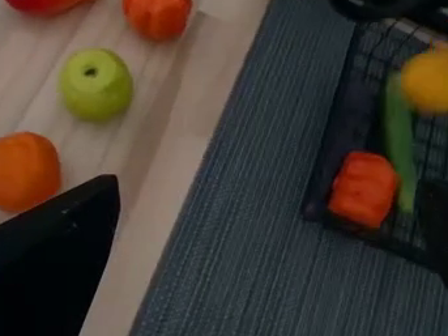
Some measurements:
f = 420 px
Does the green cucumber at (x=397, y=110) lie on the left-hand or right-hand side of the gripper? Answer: right
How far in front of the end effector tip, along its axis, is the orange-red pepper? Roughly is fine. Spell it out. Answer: eleven inches
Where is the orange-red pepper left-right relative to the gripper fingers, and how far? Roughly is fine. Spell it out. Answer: right: five inches
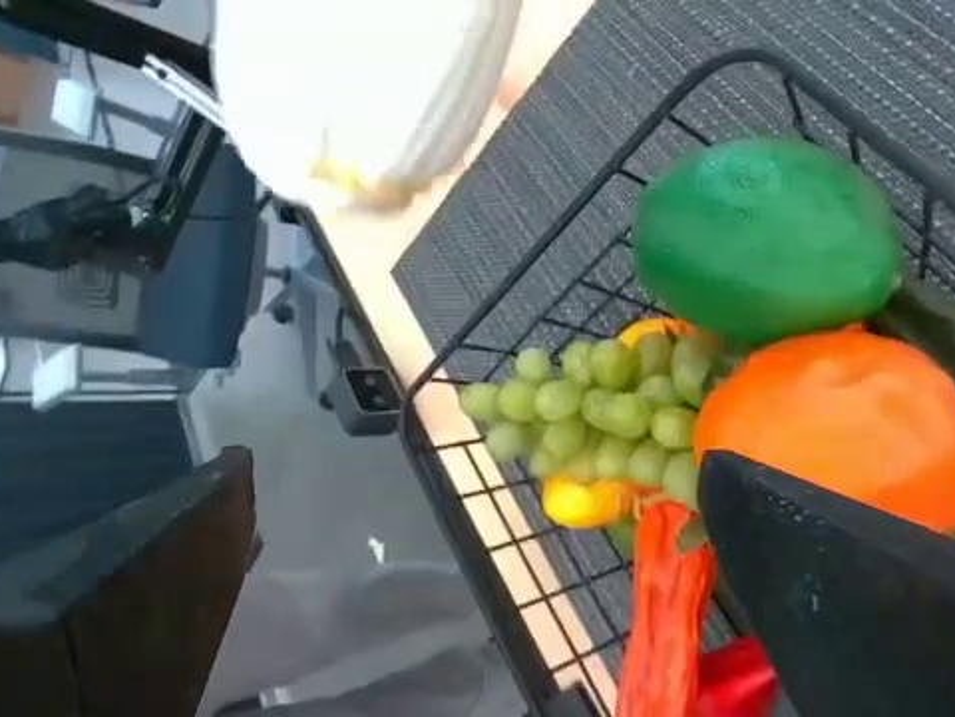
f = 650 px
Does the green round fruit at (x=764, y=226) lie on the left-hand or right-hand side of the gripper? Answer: right
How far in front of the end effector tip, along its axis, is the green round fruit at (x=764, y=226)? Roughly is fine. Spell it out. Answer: four inches
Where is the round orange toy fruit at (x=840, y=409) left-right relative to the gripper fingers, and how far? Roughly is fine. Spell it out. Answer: right: four inches
